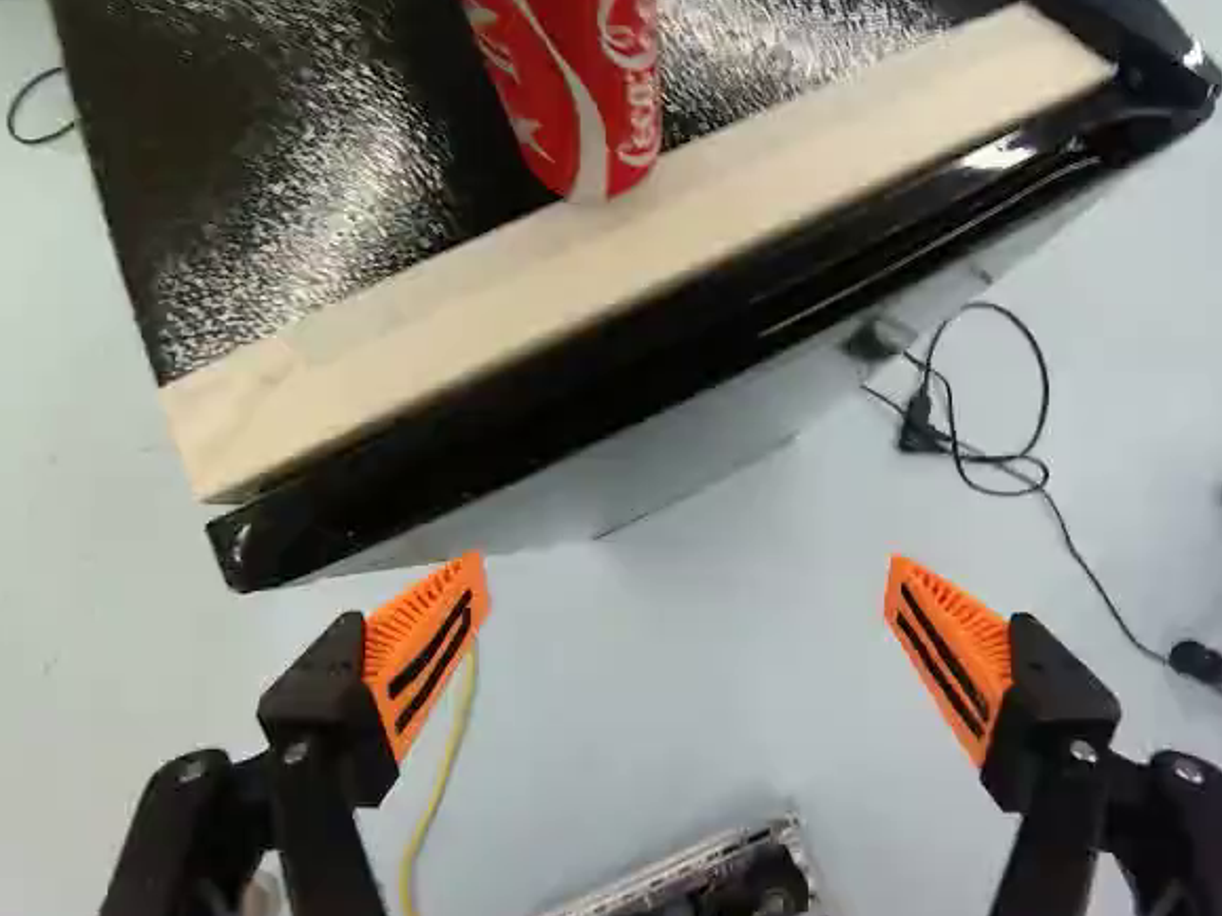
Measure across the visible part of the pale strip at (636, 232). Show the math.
Actual span ~ 42.3 cm
Edges: (180, 449), (1065, 29)
Span in the image = sqrt((1065 - 180)**2 + (449 - 29)**2) = 980 px
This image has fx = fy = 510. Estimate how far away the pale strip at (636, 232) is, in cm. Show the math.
Depth = focal length * actual span / span in the image = 510 * 42.3 / 980 = 22.0 cm
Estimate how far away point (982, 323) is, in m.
1.071
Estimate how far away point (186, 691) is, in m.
0.891
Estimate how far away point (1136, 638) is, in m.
0.987
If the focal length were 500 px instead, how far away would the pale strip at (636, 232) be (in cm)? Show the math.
Depth = focal length * actual span / span in the image = 500 * 42.3 / 980 = 21.6 cm
